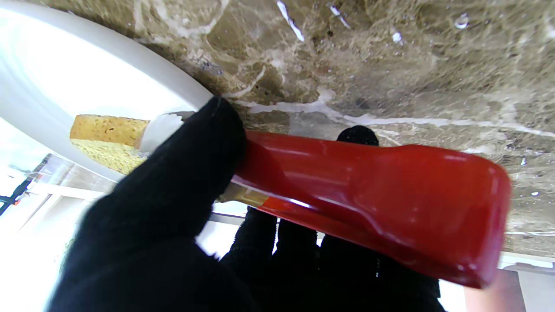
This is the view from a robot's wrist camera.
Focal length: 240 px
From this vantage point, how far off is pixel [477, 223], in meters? approximately 0.062 meters
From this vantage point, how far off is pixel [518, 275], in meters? approximately 0.336 meters
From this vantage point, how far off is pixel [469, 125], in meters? approximately 0.143 meters
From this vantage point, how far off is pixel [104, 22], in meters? approximately 0.145 meters
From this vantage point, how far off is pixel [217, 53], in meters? approximately 0.145 meters
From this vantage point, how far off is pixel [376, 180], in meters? approximately 0.076 meters
